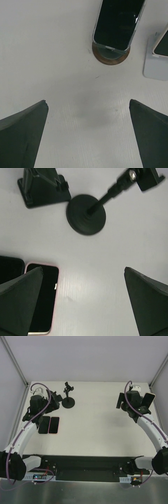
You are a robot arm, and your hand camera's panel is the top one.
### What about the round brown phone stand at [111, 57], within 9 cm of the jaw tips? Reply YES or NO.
NO

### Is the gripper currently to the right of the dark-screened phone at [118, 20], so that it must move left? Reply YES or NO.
NO

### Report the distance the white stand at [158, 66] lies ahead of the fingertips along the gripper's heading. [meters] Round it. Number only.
0.17

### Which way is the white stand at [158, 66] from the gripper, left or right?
right

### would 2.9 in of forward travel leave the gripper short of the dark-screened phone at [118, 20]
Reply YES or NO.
YES

